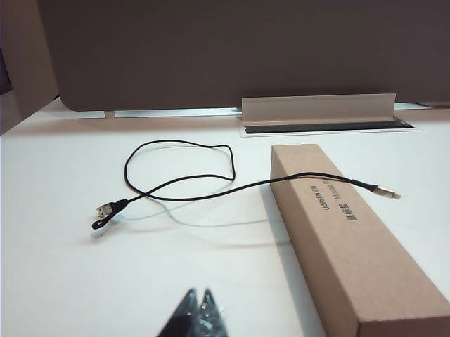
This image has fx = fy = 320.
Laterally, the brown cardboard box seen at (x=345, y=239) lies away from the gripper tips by 10.3 centimetres to the right.
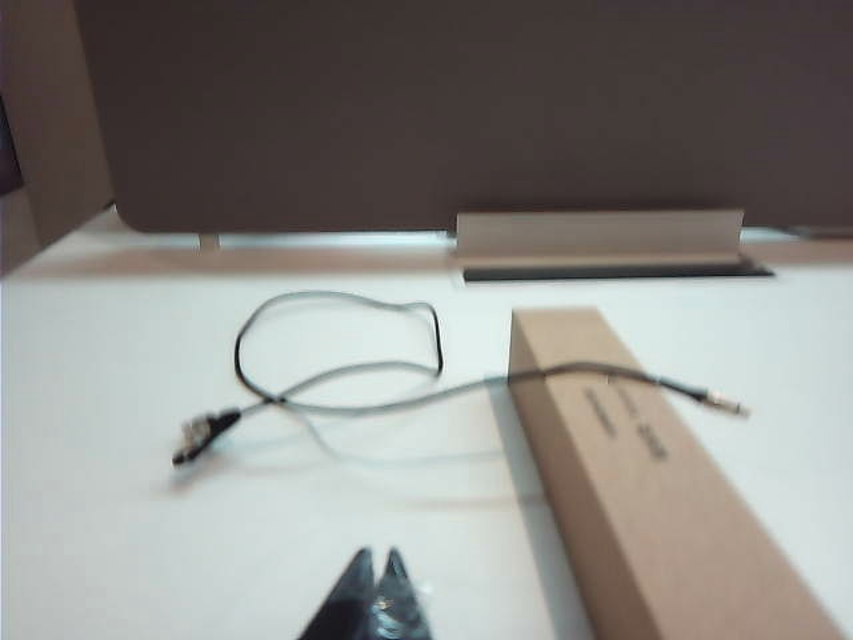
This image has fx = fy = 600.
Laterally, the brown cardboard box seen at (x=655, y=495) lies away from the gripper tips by 10.5 centimetres to the right.
